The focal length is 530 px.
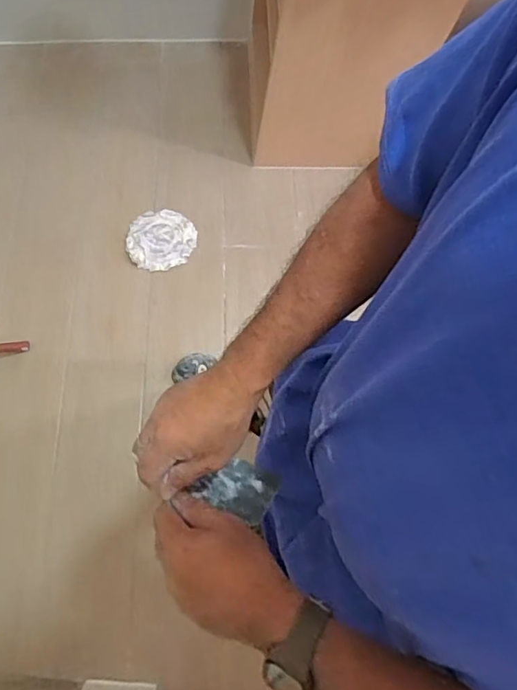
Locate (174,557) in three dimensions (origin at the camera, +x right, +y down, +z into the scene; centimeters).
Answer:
(-6.9, 15.3, 43.4)

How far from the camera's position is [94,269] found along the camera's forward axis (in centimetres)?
140.2

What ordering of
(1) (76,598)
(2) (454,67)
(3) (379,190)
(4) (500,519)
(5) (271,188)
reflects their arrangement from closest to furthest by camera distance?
1. (4) (500,519)
2. (2) (454,67)
3. (3) (379,190)
4. (1) (76,598)
5. (5) (271,188)

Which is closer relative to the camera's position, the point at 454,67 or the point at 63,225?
the point at 454,67

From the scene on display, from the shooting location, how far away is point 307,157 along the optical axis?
1.44 meters

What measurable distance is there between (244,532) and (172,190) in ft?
4.18

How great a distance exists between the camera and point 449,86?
330 millimetres

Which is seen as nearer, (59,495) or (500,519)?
(500,519)

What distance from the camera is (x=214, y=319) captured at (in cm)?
143.7

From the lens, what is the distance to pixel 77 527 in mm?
1224

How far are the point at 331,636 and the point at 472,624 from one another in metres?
0.13

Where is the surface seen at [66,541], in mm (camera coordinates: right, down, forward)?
(-433, 417, 1214)

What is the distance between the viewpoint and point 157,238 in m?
1.41

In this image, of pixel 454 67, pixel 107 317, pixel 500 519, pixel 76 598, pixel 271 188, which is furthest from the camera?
pixel 271 188

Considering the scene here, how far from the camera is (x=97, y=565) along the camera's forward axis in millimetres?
1225

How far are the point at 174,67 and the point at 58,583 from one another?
148.7 cm

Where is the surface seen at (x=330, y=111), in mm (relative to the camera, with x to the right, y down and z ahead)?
(169, -572, 1262)

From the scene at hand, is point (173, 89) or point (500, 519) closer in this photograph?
point (500, 519)

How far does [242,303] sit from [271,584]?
42.26 inches

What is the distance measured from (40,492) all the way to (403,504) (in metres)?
1.10

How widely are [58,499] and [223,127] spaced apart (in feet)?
3.78

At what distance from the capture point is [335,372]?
0.40 m

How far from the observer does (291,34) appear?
1025 mm
